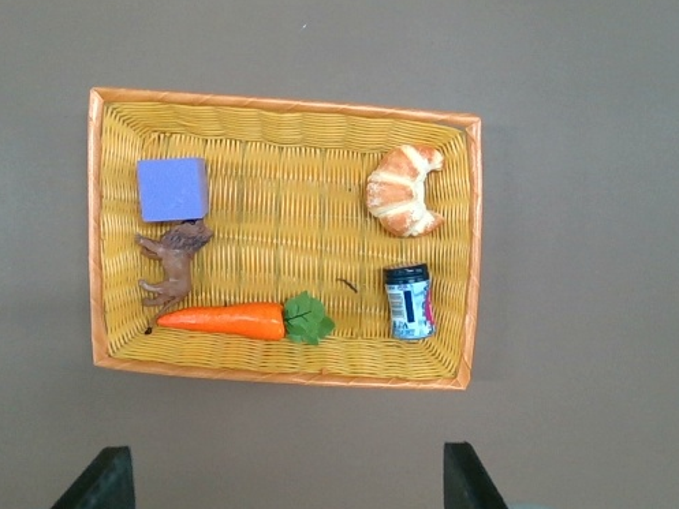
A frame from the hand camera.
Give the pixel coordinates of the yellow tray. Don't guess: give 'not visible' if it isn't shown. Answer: [104, 244]
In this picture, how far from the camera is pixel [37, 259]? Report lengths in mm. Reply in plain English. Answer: The camera is 575 millimeters from pixel [37, 259].
